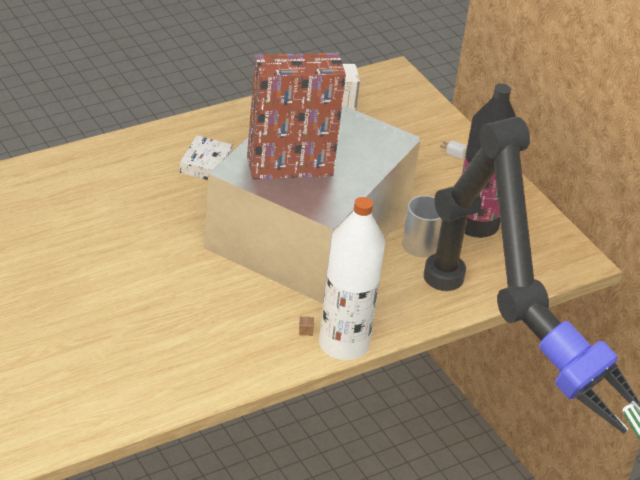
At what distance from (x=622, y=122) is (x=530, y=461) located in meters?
0.987

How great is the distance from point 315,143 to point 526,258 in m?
0.460

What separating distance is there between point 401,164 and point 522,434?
3.596 ft

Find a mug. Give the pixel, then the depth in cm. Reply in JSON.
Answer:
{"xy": [421, 227], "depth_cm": 307.1}

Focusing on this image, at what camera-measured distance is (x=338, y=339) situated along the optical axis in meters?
2.864

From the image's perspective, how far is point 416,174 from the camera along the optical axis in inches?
130.11

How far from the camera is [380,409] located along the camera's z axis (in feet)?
13.308

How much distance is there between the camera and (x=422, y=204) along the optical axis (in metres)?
3.123

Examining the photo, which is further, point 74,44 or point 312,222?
point 74,44

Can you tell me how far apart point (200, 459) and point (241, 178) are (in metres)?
1.107

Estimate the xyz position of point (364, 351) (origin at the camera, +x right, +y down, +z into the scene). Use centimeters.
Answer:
(7.6, 19.1, 290.1)

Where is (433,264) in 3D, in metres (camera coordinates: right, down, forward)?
(0.204, 0.044, 3.050)

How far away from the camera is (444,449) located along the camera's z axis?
13.045ft

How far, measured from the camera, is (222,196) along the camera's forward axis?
2.982 metres

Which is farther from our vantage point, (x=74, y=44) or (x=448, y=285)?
(x=74, y=44)

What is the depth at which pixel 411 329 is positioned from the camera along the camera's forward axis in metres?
2.966

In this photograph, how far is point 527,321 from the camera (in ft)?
8.775

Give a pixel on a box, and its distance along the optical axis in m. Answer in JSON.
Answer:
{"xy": [203, 156], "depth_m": 3.240}

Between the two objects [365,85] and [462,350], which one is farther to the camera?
[462,350]
